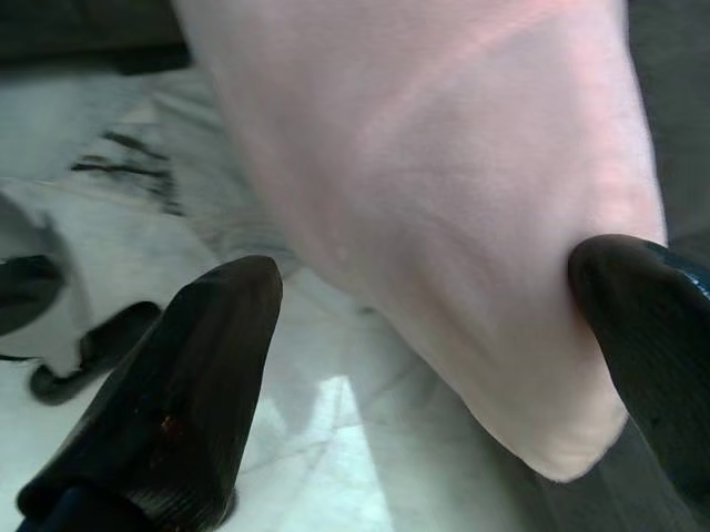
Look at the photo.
Please tell me the depth of the surface at (646, 348) as seen from the camera.
A. 75 millimeters
B. 36 millimeters
C. 17 millimeters
A
Estimate, in the real 3D scene, the distance from the surface at (646, 348) to the surface at (534, 99).
A. 119 millimeters
B. 28 millimeters
C. 58 millimeters
D. 245 millimeters
C
distance camera the surface at (551, 299)
A. 97 millimeters
B. 65 millimeters
C. 30 millimeters
D. 44 millimeters
A
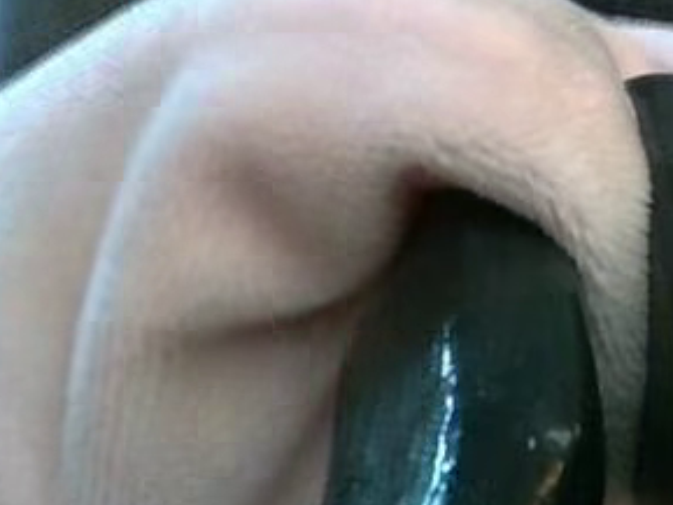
Please tell me the depth of the surface at (380, 80) as seen from the camera.
A. 213 millimeters
B. 118 millimeters
C. 66 millimeters
D. 36 millimeters
C
Estimate, in the real 3D scene, the distance from the surface at (592, 161) to the surface at (261, 17).
A. 7 millimeters
B. 29 millimeters
C. 14 millimeters
B
distance camera the surface at (261, 17)
A. 74 millimeters
B. 318 millimeters
C. 153 millimeters
A
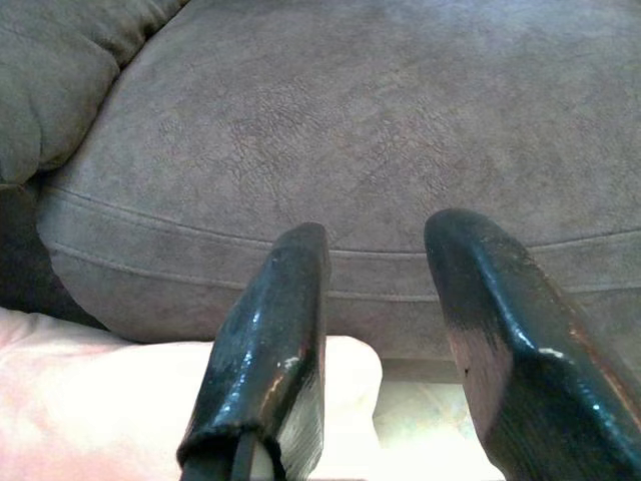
Please tell me the depth of the surface at (381, 63) as seen from the camera.
A. 83 millimeters
B. 290 millimeters
C. 44 millimeters
D. 155 millimeters
B
Estimate, in the real 3D scene, the distance from the surface at (600, 39) to the surface at (464, 246).
A. 565 millimeters
B. 190 millimeters
C. 328 millimeters
D. 973 millimeters
C
distance camera the surface at (464, 246)
A. 51 millimeters
B. 75 millimeters
B
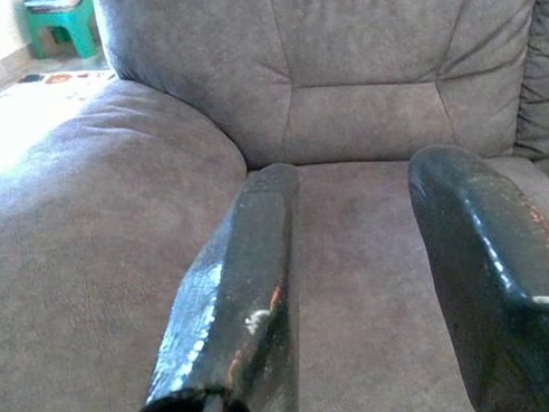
Please tell me the depth of the surface at (287, 168) as seen from the camera.
A. 159 millimeters
B. 49 millimeters
C. 88 millimeters
C
Estimate, in the real 3D scene, the distance from the surface at (106, 236) to the surface at (32, 239).
A. 38 millimeters
B. 61 millimeters
B
distance camera the surface at (58, 188)
A. 476 millimeters
B. 960 millimeters
A
